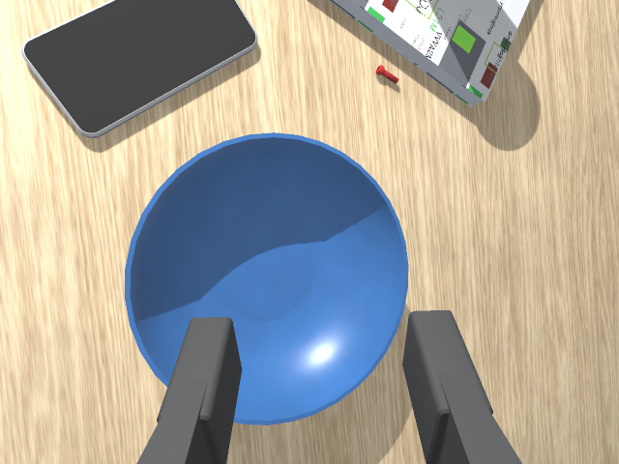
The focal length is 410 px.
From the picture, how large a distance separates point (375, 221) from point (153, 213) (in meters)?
0.16

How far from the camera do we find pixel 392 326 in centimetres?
29.6

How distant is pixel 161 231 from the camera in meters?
0.26

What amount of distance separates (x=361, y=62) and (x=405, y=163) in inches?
3.67

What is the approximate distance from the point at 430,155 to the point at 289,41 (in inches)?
6.10

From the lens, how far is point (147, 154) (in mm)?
286

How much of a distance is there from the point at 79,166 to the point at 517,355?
416 millimetres

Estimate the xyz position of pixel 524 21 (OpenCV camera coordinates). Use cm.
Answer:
(21.1, -20.6, 39.9)

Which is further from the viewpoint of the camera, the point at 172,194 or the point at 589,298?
the point at 589,298

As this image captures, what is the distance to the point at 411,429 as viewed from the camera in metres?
0.36

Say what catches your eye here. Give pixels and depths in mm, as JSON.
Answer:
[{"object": "bolt", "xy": [386, 73], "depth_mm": 341}, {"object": "phone", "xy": [134, 56], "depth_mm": 275}, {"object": "bowl", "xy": [272, 270], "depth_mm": 313}]

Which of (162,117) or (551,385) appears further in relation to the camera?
(551,385)

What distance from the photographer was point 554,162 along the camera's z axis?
0.41 meters

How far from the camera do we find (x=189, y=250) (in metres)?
0.29

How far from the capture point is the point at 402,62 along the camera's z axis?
0.35 meters

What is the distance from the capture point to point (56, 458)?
10.61 inches

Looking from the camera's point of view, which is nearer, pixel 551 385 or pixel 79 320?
pixel 79 320

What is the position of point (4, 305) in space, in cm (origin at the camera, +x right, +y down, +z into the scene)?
(-19.4, 4.7, 25.9)
